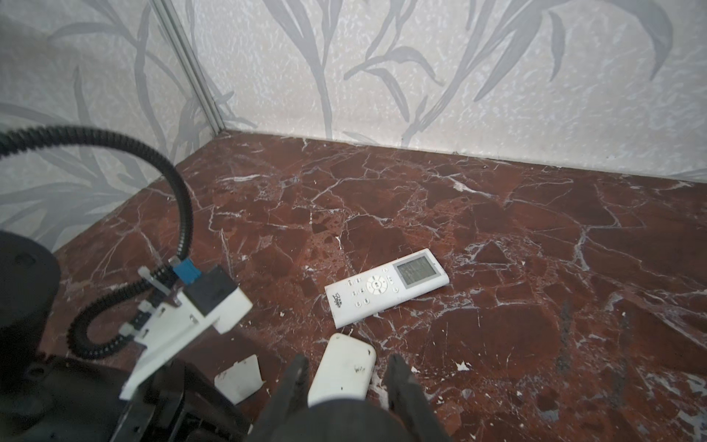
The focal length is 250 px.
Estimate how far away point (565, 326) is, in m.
0.279
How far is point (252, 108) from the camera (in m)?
0.721
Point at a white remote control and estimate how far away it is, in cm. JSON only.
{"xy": [359, 297], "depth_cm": 31.3}
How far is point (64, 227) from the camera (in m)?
0.531
